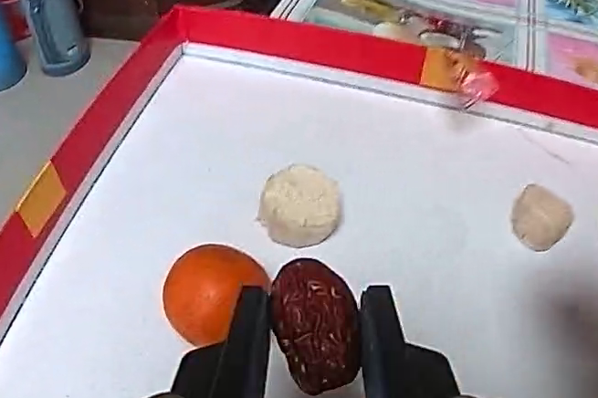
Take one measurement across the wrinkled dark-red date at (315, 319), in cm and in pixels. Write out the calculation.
Actual span ≈ 2.9 cm
Endpoints: (295, 259), (338, 387)
Span in pixels = √((338 − 295)² + (387 − 259)²) = 135 px
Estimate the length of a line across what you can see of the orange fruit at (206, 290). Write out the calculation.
Actual span ≈ 3.0 cm
Endpoints: (174, 327), (242, 252)
Span in pixels = √((242 − 174)² + (327 − 252)²) = 101 px
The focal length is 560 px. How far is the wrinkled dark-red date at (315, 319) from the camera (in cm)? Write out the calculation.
Depth = focal length × actual span ÷ span in pixels = 560 × 2.9 ÷ 135 = 12.0 cm
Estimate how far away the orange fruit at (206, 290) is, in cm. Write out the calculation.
Depth = focal length × actual span ÷ span in pixels = 560 × 3.0 ÷ 101 = 16.6 cm
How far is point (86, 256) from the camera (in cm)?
19.7
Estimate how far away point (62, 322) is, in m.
0.178
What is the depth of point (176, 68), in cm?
27.4
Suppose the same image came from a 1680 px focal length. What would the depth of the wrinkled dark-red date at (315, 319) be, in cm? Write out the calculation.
Depth = focal length × actual span ÷ span in pixels = 1680 × 2.9 ÷ 135 = 36.1 cm
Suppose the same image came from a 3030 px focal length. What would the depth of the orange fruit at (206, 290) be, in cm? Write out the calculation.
Depth = focal length × actual span ÷ span in pixels = 3030 × 3.0 ÷ 101 = 90.0 cm
